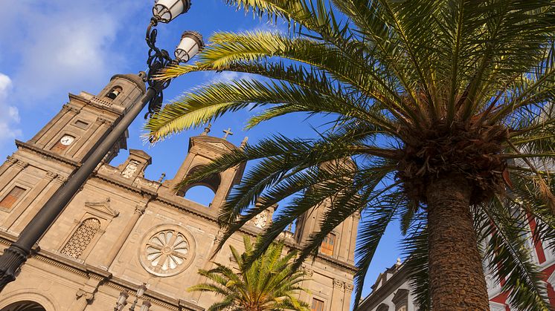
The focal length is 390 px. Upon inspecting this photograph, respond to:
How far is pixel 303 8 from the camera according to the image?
549 cm

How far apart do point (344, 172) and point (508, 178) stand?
2.73m

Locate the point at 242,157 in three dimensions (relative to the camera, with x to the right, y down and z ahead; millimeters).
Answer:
(-660, 43, 7398)

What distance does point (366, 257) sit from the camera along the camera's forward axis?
8555 mm

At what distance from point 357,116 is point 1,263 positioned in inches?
216

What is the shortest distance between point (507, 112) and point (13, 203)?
28591 millimetres

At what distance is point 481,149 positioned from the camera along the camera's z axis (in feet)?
17.6

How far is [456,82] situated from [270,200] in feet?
13.3

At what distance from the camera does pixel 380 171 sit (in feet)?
23.8

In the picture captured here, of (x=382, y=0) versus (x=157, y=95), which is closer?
(x=382, y=0)

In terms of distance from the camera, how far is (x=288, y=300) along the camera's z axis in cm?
1831

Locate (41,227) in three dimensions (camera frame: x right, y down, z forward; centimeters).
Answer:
(-332, 102, 545)

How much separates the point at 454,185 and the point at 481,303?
5.37ft

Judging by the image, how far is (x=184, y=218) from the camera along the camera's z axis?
27844 millimetres

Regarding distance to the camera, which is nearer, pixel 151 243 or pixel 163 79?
pixel 163 79

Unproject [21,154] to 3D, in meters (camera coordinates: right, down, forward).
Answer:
(-18.06, -0.05, 27.31)

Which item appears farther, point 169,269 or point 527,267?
point 169,269

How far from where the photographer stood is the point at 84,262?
2394cm

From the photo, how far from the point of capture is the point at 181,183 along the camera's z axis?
24.1 ft

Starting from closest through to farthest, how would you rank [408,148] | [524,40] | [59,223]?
[524,40] → [408,148] → [59,223]

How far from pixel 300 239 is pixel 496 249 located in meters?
21.6

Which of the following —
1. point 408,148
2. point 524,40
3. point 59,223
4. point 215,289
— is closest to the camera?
point 524,40

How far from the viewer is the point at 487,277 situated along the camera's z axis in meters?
17.9
